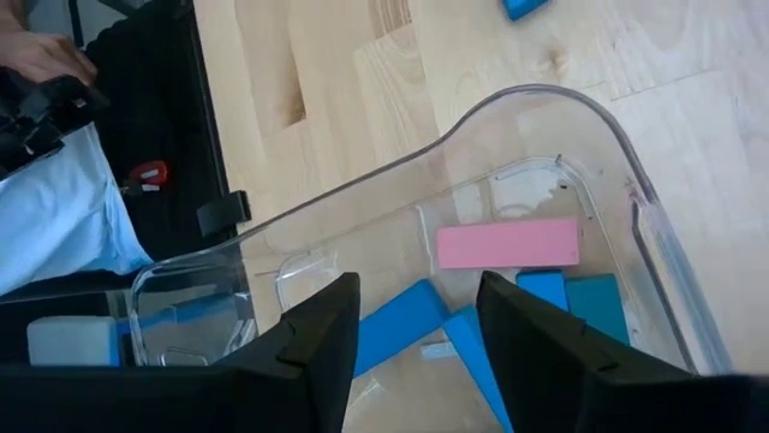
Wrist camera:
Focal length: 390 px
**Would cropping away the right half of the photo leave the pink block located at (526, 244) in it?
A. no B. yes**
A

**Does the pink block located at (526, 244) come before or after the image centre in a right-to-left scan?
A. after B. before**
B

